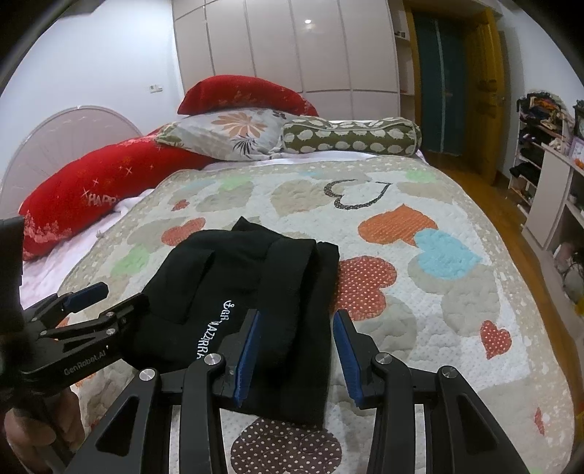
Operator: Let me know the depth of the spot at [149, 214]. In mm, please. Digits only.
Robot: 458
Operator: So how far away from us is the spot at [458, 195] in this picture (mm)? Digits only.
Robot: 351
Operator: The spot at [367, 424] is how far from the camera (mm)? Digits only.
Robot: 124
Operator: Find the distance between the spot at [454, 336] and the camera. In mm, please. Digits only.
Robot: 161
